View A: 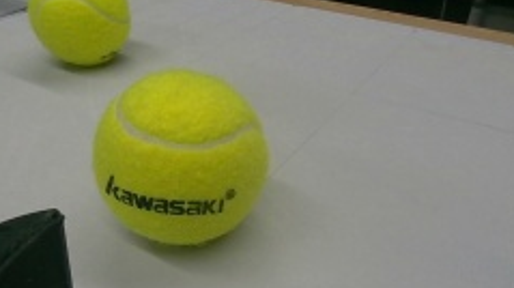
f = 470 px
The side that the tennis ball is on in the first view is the left.
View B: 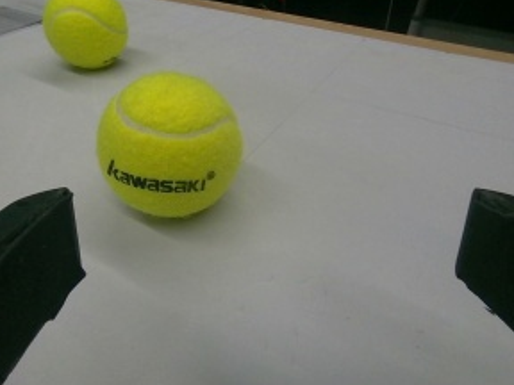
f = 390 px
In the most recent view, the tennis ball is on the left.
